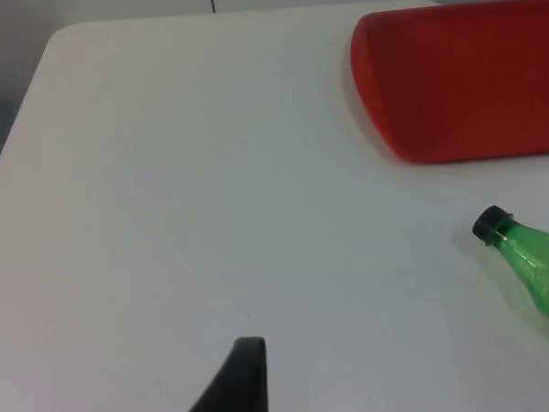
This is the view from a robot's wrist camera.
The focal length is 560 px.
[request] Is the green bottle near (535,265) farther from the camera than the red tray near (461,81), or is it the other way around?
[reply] I think the red tray.
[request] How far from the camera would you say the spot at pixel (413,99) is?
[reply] It's roughly 594 mm from the lens.
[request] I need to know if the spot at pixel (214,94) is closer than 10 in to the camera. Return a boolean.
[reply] False
